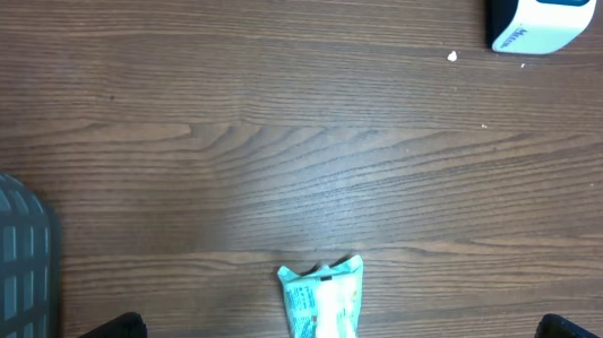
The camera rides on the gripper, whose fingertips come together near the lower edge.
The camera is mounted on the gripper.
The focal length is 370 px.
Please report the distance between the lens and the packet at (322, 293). Looks like 33.0 cm.
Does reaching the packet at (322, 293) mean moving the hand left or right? Going by the photo, left.
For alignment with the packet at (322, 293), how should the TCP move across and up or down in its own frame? Move the gripper 1.1 cm to the left and 14.5 cm down.
